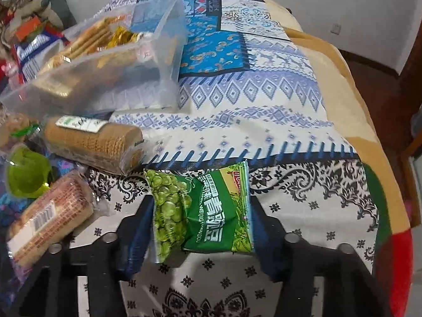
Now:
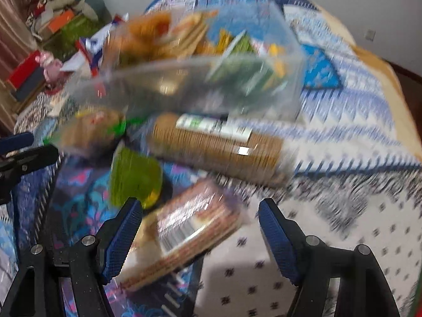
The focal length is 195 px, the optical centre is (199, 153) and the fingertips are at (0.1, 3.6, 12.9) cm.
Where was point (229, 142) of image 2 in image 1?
[86, 136]
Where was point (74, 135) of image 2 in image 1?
[0, 140]
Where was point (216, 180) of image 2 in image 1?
[87, 174]
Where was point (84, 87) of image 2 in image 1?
[11, 96]
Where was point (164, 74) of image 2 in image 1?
[61, 79]
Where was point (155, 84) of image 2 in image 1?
[55, 89]
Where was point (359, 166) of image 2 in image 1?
[242, 155]
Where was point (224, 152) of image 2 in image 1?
[83, 146]
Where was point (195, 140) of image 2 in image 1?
[67, 137]
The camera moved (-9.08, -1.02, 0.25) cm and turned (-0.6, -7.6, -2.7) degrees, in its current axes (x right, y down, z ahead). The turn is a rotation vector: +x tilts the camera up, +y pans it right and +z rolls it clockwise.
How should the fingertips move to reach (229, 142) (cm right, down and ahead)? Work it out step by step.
Same point in image 1: (86, 136)
Lens distortion: too large to triangulate
Depth ≈ 13.9 cm
Right of the camera = (x - centre x) * depth / focal length = (229 - 199) * 13.9 / 195 = 2.1 cm
Down from the camera = (y - centre y) * depth / focal length = (142 - 153) * 13.9 / 195 = -0.8 cm
From the fingertips = (right, down, depth) - fingertips = (2.1, -0.8, 13.9) - (0.1, 3.6, 12.9) = (2.0, -4.4, 1.0) cm
Is that point where the fingertips would close? no
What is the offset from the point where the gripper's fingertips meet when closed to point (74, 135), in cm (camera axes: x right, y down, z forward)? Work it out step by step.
Same point in image 1: (0, 140)
Lens distortion: too large to triangulate
Depth ≈ 16.7 cm
Right of the camera ≈ -12.6 cm
Down from the camera ≈ -1.8 cm
From the fingertips = (right, down, depth) - fingertips = (-12.6, -1.8, 16.7) - (0.1, 3.6, 12.9) = (-12.7, -5.4, 3.8) cm
Is that point where the fingertips would close? no
